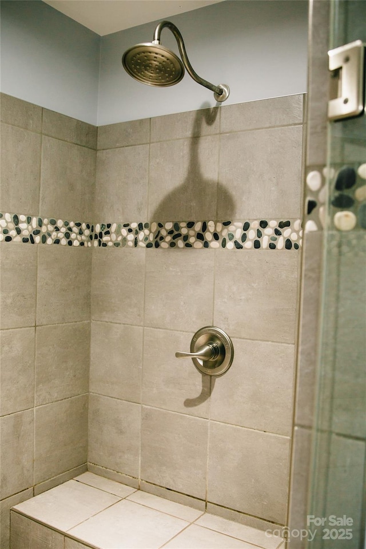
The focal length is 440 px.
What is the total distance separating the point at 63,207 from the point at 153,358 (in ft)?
2.24

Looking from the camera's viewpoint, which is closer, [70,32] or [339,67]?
[339,67]

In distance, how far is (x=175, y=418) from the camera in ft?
5.33

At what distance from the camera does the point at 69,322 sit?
176 centimetres

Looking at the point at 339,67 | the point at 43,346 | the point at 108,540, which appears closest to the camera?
the point at 339,67

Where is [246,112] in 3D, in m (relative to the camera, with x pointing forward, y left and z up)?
(1.48, -0.21, 0.55)

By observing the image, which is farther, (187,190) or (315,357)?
(187,190)

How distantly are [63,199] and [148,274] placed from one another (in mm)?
446

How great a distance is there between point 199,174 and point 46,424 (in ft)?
3.61

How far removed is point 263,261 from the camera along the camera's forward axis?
1.45m

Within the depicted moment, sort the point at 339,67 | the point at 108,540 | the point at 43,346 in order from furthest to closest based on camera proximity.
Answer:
the point at 43,346
the point at 108,540
the point at 339,67

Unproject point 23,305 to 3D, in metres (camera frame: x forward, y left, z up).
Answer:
(1.57, 0.57, -0.11)

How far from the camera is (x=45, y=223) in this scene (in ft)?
5.38

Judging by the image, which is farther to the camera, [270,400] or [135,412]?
[135,412]

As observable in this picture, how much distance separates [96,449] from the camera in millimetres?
1837

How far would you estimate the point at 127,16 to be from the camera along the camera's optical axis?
1.68 metres

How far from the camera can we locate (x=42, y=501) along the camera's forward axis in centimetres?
160

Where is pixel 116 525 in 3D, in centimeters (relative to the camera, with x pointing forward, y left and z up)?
(144, 22, -83)

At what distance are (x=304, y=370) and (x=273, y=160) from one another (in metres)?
1.01

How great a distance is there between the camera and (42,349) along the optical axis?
164 centimetres

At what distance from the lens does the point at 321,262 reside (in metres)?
0.56

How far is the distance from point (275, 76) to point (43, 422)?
148 centimetres

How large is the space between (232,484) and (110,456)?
55 centimetres
